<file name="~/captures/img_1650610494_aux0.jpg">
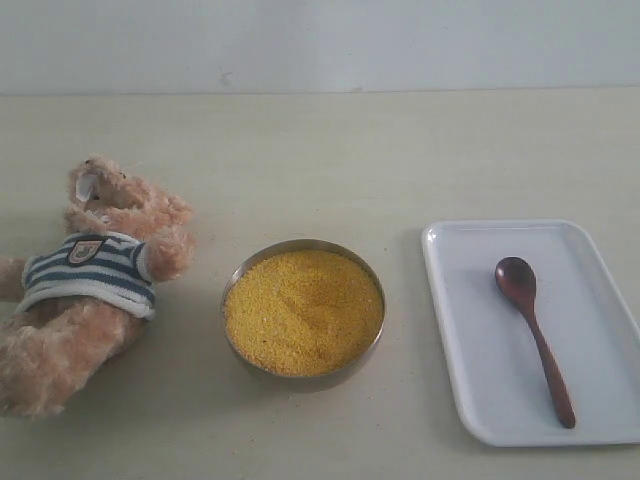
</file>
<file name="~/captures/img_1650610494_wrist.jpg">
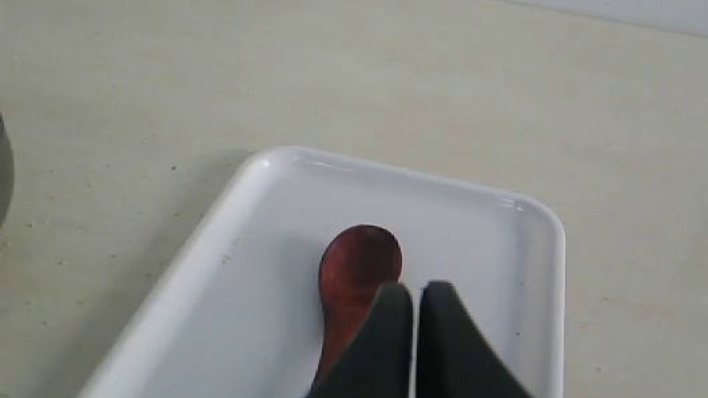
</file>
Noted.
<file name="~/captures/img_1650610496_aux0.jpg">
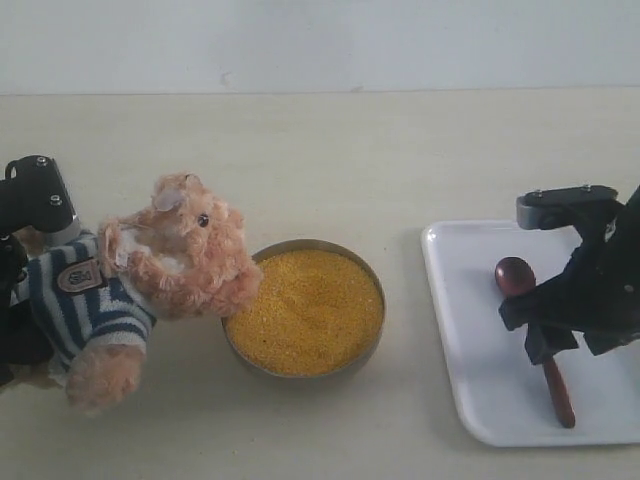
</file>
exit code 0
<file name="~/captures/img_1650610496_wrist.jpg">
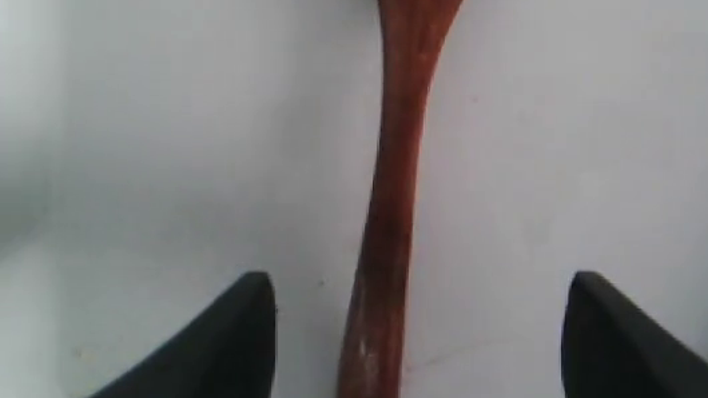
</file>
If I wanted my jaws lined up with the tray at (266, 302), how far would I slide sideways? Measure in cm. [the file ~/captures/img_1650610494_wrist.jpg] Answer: 8.0 cm left
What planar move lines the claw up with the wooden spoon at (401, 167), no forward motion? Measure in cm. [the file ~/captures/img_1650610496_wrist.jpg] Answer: 0.4 cm left / 2.2 cm up
